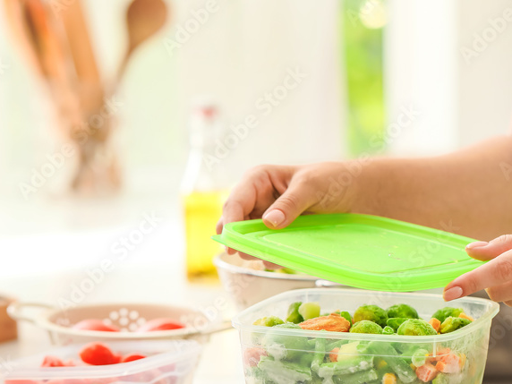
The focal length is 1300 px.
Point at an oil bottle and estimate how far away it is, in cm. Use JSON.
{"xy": [201, 191], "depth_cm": 177.9}
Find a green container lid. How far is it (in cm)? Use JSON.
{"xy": [358, 249], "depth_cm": 102.0}
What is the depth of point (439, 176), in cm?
121.5
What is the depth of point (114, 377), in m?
1.10
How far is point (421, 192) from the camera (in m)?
1.21
